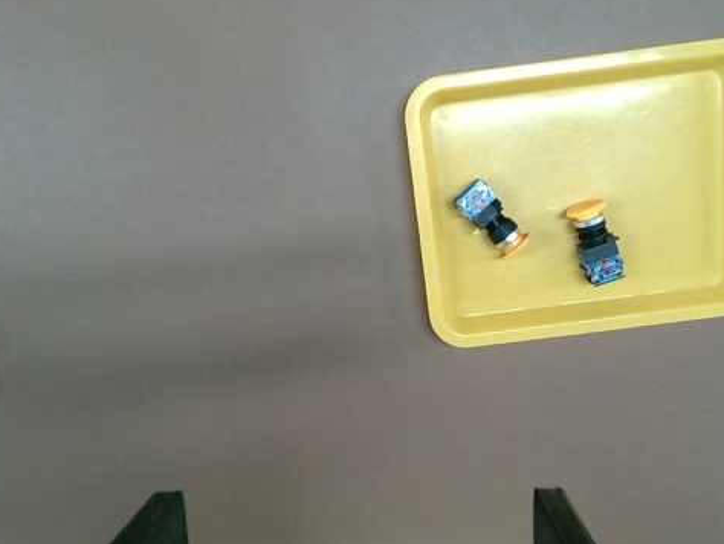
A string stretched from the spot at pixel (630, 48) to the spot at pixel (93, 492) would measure 74cm.
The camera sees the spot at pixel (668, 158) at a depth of 57cm.
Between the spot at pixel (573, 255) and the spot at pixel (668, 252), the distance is 10cm.
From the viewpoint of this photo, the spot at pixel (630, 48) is 55cm away.
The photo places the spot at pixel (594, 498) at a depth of 65cm.
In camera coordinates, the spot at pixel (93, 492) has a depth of 68cm.
